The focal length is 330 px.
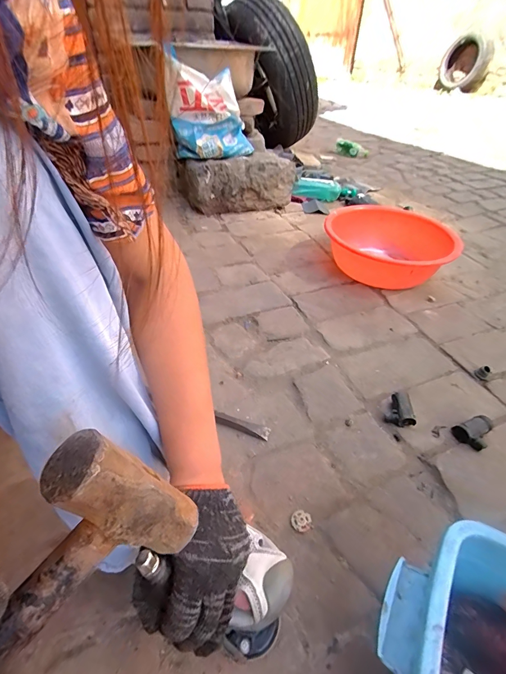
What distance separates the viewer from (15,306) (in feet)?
0.643

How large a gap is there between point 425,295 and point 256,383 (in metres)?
0.538

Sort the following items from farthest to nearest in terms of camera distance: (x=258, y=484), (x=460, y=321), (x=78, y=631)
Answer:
1. (x=460, y=321)
2. (x=258, y=484)
3. (x=78, y=631)

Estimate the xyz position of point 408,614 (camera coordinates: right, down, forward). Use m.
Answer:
(0.138, 0.247, 0.297)

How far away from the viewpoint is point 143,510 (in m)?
0.188

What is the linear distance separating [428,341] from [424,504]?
387mm

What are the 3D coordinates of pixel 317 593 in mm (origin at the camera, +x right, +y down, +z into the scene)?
(78, 312, 406)

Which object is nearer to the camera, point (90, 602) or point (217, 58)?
point (90, 602)

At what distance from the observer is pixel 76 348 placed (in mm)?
238

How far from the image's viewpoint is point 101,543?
185 mm

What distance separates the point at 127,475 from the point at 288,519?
0.359m

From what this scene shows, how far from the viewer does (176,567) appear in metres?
0.264

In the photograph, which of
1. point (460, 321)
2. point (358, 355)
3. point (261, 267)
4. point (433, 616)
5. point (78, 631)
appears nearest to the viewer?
point (433, 616)

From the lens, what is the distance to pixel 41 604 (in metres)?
0.173

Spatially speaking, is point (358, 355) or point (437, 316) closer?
point (358, 355)

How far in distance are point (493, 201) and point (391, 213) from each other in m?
0.721

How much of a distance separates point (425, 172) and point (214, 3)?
1263 mm

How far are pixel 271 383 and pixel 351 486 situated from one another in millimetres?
231

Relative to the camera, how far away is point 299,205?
1.394 metres

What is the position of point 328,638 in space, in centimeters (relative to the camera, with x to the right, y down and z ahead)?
(8.4, 33.9, 37.5)

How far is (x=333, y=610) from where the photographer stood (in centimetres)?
39.3

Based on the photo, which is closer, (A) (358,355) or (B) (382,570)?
(B) (382,570)

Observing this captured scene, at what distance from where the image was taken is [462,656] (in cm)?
32.6
